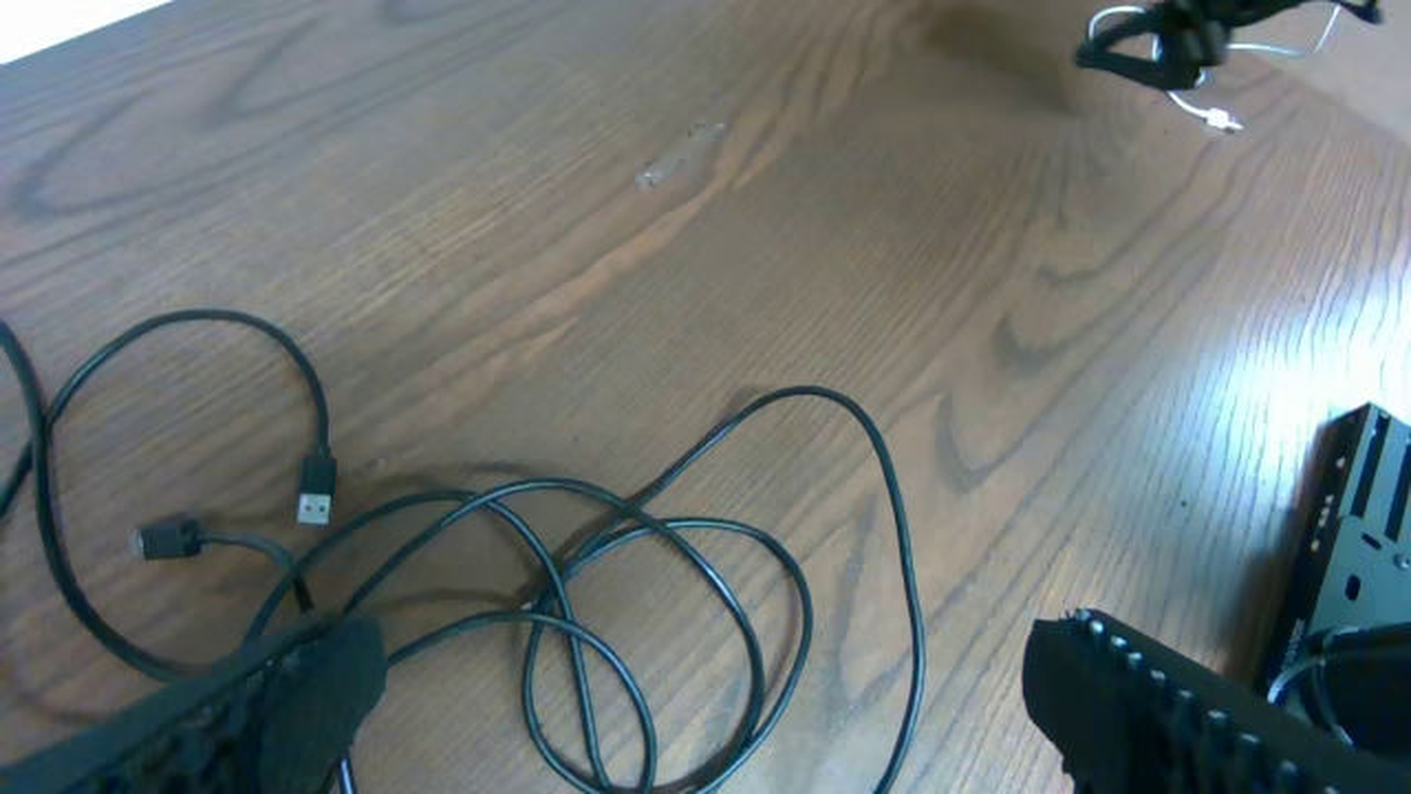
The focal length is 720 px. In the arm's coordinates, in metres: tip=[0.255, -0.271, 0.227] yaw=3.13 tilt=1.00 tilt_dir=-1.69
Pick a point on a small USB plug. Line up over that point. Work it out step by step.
Small USB plug: pixel (320, 466)
Spot straight below the gripper: (607, 765)
Gap right in the picture ≈ -0.139 m
Gap up in the picture ≈ 0.116 m
Picture right, in the arm's axes = (cos(yaw), sin(yaw)) = (cos(3.13), sin(3.13)) = (-1.000, 0.012)
Picture up, in the arm's axes = (-sin(yaw), cos(yaw)) = (-0.012, -1.000)
Move = gap right × picture right + gap up × picture up = -0.139 × (-1.000, 0.012) + 0.116 × (-0.012, -1.000) = (0.138, -0.118) m
Target = tip + move = (0.255, -0.271) + (0.138, -0.118) = (0.393, -0.389) m
Length of the move = √(0.138² + (-0.118)²) = 0.182 m
Lined up to begin with (within 0.02 m)? 0.182 ≥ 0.02, so no
